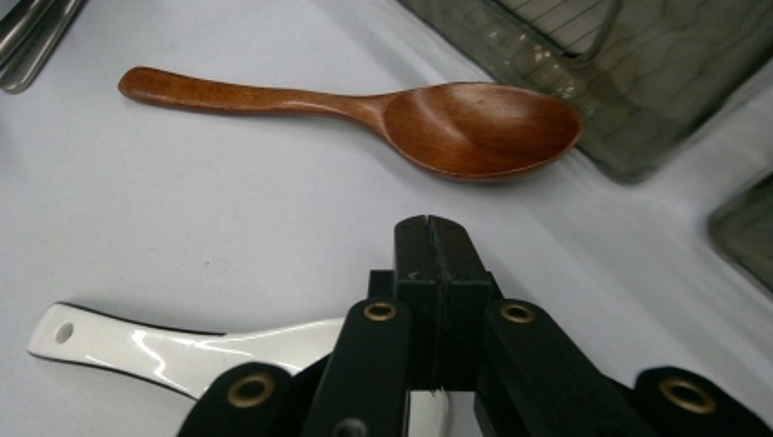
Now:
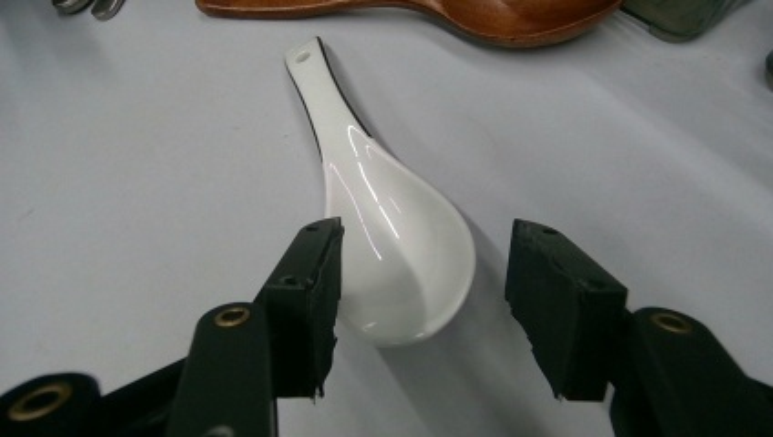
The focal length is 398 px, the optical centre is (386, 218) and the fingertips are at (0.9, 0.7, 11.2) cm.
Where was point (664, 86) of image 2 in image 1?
[610, 235]
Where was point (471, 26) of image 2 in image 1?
[413, 153]
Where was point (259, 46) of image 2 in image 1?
[187, 145]
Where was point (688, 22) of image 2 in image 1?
[633, 166]
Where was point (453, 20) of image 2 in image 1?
[394, 145]
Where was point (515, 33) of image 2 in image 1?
[458, 170]
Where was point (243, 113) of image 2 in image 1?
[162, 230]
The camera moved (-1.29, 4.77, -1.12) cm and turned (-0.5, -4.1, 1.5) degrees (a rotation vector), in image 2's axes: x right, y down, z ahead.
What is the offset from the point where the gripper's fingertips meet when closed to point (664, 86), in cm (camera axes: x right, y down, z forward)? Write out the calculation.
Same point in image 1: (610, 235)
Lens distortion: small
Without the rotation = (610, 235) rotated by (0.5, 4.1, -1.5) degrees = (649, 226)
Parallax in y = 226 - 86 = 140 px
Pixels from centre = 226 - 218 = 8 px
Depth = (focal length * move down - pixels from centre * move ahead) / parallax = (398 * 4.77 - 8 * (-1.12)) / 140 = (1898.46 - (-8.96)) / 140 = 1907.42 / 140 = 13.6 cm
Right of the camera = (x - centre x) * depth / focal length = (664 - 386) * 13.6 / 398 = 9.5 cm
Down from the camera = (y - centre y) * depth / focal length = (86 - 218) * 13.6 / 398 = -4.5 cm
Offset = (right, down, depth) - fingertips = (9.5, -4.5, 13.6) - (0.9, 0.7, 11.2) = (8.6, -5.2, 2.4) cm
Between the fingers? no
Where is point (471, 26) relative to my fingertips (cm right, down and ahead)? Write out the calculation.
Same point in image 1: (413, 153)
Lens distortion: small
Without the rotation = (413, 153) rotated by (0.5, 4.1, -1.5) degrees = (440, 148)
Parallax in y = 148 - 26 = 122 px
Pixels from centre = 148 - 218 = -70 px
Depth = (focal length * move down - pixels from centre * move ahead) / parallax = (398 * 4.77 - (-70) * (-1.12)) / 122 = (1898.46 - 78.4) / 122 = 1820.06 / 122 = 14.9 cm
Right of the camera = (x - centre x) * depth / focal length = (471 - 386) * 14.9 / 398 = 3.2 cm
Down from the camera = (y - centre y) * depth / focal length = (26 - 218) * 14.9 / 398 = -7.2 cm
Offset = (right, down, depth) - fingertips = (3.2, -7.2, 14.9) - (0.9, 0.7, 11.2) = (2.3, -7.9, 3.7) cm
Between the fingers? no
